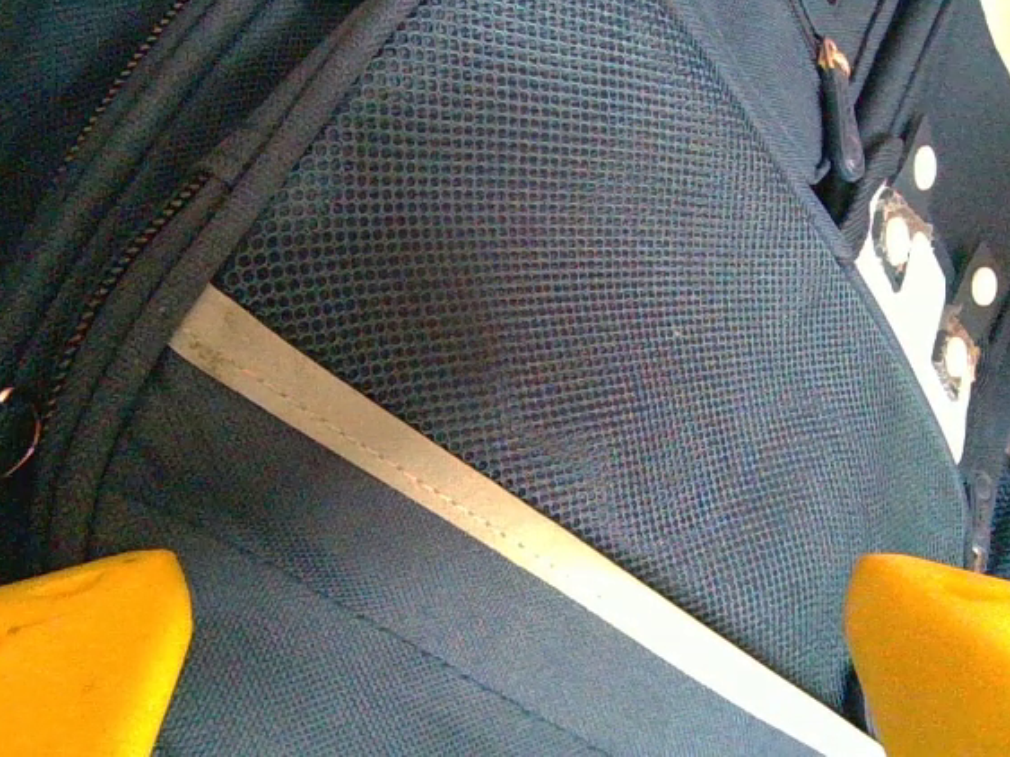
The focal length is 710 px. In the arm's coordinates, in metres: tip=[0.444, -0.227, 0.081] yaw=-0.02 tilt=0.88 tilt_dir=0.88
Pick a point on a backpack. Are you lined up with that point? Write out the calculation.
Backpack: at (526, 280)
Spot straight below the gripper: (423, 569)
Offset right in the picture ≈ 0.016 m
Offset up in the picture ≈ 0.048 m
Picture right, in the arm's axes = (cos(yaw), sin(yaw)) = (cos(-0.02), sin(-0.02)) = (1.000, -0.020)
Picture up, in the arm's axes = (-sin(yaw), cos(yaw)) = (0.020, 1.000)
Move = offset right × picture right + offset up × picture up = 0.016 × (1.000, -0.020) + 0.048 × (0.020, 1.000) = (0.017, 0.048) m
New position = tip + move = (0.444, -0.227) + (0.017, 0.048) = (0.461, -0.179) m
Distance to move = √(0.017² + 0.048²) = 0.051 m
Lined up (within 0.02 m)? 0.051 ≥ 0.02, so no
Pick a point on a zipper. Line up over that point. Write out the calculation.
Zipper: at (844, 142)
Spot straight below the gripper: (423, 569)
Offset right in the picture ≈ 0.119 m
Offset up in the picture ≈ 0.101 m
Picture right, in the arm's axes = (cos(yaw), sin(yaw)) = (cos(-0.02), sin(-0.02)) = (1.000, -0.020)
Picture up, in the arm's axes = (-sin(yaw), cos(yaw)) = (0.020, 1.000)
Move = offset right × picture right + offset up × picture up = 0.119 × (1.000, -0.020) + 0.101 × (0.020, 1.000) = (0.121, 0.099) m
New position = tip + move = (0.444, -0.227) + (0.121, 0.099) = (0.565, -0.128) m
Distance to move = √(0.121² + 0.099²) = 0.156 m
Already lined up (within 0.02 m)? 0.156 ≥ 0.02, so no
